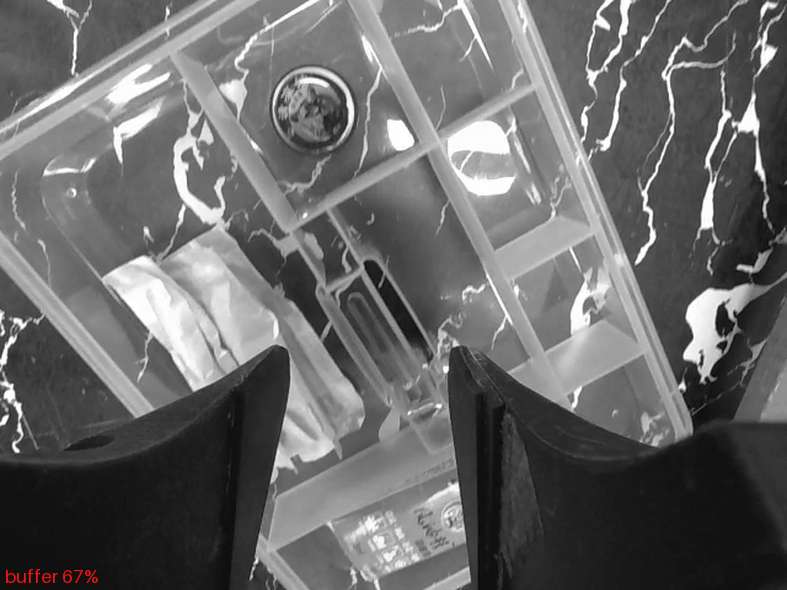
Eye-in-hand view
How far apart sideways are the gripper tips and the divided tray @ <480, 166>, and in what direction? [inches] 1.5 inches right
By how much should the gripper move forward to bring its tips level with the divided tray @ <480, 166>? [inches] About 2.1 inches
